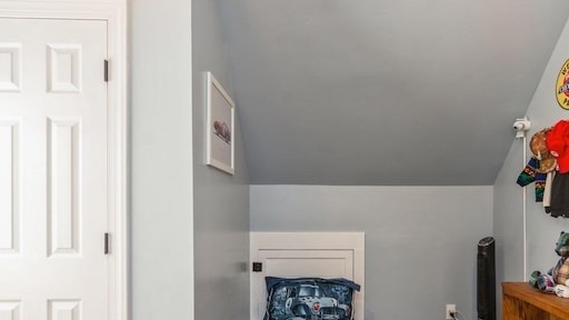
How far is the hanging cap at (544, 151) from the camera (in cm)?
221.9
